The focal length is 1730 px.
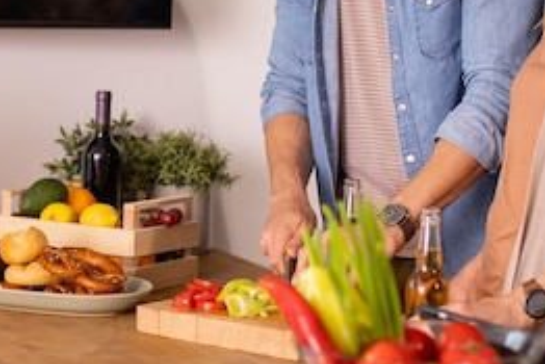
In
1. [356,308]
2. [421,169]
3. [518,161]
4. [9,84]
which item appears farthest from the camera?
[9,84]

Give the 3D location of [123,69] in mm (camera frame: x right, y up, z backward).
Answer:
(-349, 263, -4044)

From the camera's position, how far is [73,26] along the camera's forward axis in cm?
387

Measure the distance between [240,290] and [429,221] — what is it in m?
0.43

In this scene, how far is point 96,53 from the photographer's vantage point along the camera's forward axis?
401 centimetres

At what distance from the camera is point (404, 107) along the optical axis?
3.22 metres

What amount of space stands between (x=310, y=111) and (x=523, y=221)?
905 millimetres

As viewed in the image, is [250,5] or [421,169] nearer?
[421,169]

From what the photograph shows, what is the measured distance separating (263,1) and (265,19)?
46 mm

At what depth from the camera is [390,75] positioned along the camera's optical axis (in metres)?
3.24

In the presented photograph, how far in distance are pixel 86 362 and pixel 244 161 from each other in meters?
1.70

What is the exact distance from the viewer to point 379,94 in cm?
327

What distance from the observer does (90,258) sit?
10.0 ft

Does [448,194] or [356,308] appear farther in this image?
[448,194]

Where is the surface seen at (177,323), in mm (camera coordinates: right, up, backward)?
(-148, -221, -2717)

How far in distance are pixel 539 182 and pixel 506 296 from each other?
19cm

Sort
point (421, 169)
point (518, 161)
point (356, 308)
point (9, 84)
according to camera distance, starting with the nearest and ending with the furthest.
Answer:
point (356, 308) → point (518, 161) → point (421, 169) → point (9, 84)

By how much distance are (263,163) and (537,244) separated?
179 cm

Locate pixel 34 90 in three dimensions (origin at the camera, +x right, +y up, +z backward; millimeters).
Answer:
(-547, 210, -3948)

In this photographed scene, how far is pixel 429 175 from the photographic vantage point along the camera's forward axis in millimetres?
2928

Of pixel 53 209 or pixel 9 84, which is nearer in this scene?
pixel 53 209

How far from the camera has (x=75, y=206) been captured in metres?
3.40

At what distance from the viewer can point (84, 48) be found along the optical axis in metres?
4.00
